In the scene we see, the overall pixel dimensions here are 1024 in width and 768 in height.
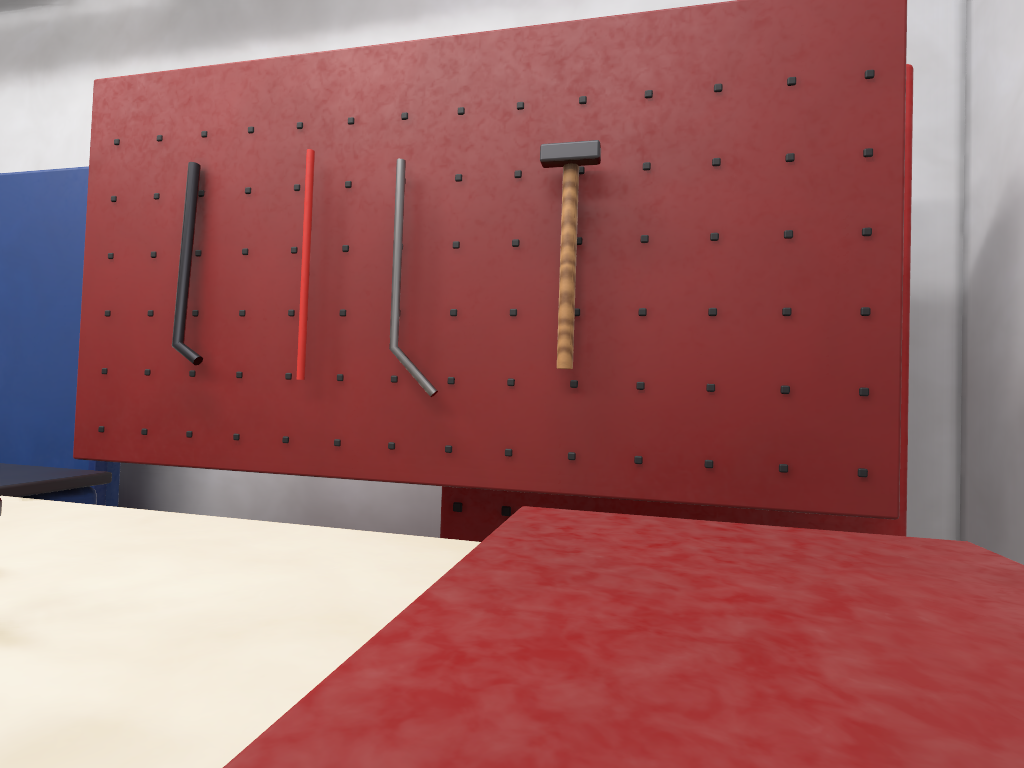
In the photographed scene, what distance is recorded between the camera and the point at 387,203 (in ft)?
5.514

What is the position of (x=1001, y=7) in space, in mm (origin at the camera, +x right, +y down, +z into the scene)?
(1724, -1326, 1942)

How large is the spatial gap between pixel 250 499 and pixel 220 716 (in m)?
2.531

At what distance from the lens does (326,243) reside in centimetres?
172.4

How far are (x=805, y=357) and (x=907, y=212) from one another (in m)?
0.719

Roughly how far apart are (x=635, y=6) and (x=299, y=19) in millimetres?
1703

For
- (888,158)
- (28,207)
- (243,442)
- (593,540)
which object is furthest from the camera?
(28,207)

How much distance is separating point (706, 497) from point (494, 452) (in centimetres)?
58.4

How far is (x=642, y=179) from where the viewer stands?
1.509 m

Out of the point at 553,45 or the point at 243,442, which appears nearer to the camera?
the point at 553,45

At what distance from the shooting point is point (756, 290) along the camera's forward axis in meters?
1.433

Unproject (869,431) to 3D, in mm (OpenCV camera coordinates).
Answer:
(883, 117, 1363)

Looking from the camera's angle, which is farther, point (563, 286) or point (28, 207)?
point (28, 207)

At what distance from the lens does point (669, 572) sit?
0.736 metres

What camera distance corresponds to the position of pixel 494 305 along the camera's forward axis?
1.593m

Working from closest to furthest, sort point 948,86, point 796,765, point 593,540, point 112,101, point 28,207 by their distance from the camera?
point 796,765, point 593,540, point 112,101, point 948,86, point 28,207

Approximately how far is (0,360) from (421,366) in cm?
229.6

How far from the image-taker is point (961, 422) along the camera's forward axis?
6.934 feet

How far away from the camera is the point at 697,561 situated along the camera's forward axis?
79.2 centimetres

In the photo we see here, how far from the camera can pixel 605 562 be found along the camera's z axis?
77.1cm

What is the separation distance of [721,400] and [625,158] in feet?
2.329

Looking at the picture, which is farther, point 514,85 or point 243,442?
point 243,442

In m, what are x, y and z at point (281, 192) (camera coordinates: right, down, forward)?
(-0.738, -0.613, 1.767)
